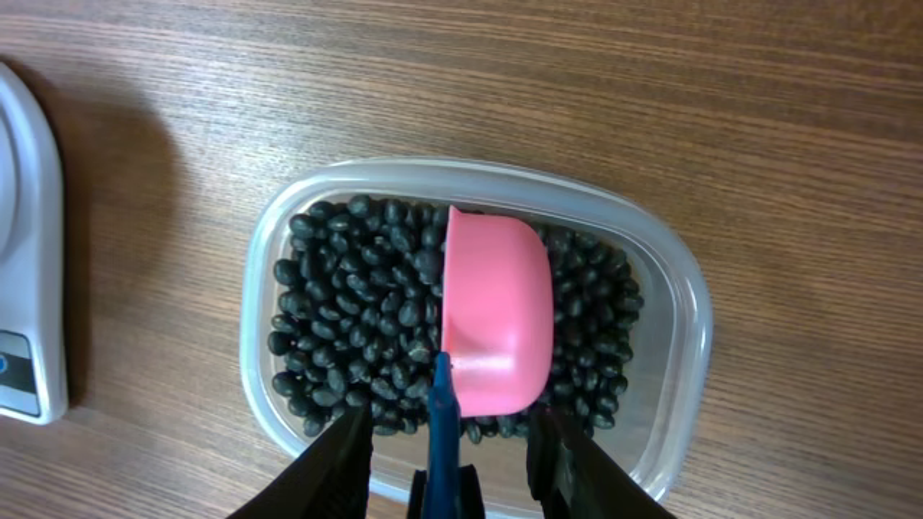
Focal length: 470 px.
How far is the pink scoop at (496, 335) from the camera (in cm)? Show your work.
Real span: about 6.5 cm
Edge pixels: (494, 414), (501, 216)
Span in pixels = sqrt((501 - 494)^2 + (414 - 216)^2) = 198 px
Depth = focal length * real span / span in pixels = 470 * 6.5 / 198 = 15.4 cm
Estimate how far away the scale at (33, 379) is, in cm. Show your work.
Real span: about 19.3 cm
Edge pixels: (33, 98), (33, 423)
Span in pixels = 423 - 98 = 325 px
Depth = focal length * real span / span in pixels = 470 * 19.3 / 325 = 27.9 cm
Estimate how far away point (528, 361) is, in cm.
14.5
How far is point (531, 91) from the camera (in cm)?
21.3
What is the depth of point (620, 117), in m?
0.206
